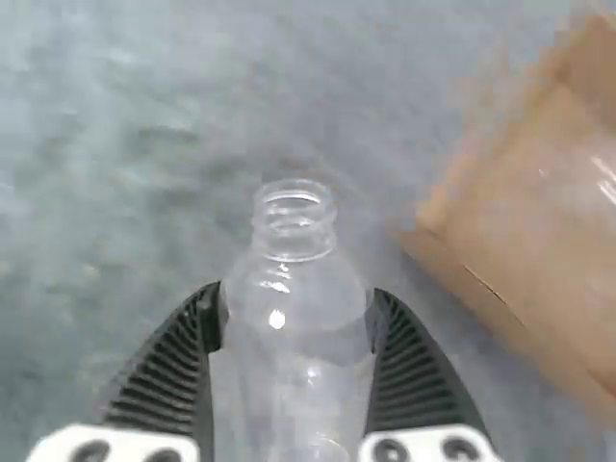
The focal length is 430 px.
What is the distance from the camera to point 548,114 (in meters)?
0.289

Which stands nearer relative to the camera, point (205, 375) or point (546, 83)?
point (205, 375)

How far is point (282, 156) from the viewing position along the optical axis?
255 millimetres

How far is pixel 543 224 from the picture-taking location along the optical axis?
0.910 ft

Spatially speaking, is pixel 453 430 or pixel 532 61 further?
pixel 532 61

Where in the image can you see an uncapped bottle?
(294, 242)

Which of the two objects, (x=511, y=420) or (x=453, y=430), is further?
(x=511, y=420)

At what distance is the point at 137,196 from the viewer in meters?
0.241

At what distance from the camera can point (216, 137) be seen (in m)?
0.252

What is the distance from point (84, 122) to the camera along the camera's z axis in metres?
0.242

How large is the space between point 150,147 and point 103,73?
51mm

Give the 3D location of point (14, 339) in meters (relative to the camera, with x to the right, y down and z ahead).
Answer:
(-0.156, 0.056, 0.224)

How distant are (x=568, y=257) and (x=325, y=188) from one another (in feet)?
0.528

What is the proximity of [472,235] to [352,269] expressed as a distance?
81mm

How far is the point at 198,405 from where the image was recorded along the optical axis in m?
0.091

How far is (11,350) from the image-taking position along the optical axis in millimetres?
223

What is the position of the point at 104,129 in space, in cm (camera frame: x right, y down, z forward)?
(-11.9, -5.7, 24.3)

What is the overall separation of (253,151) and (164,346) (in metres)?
0.169
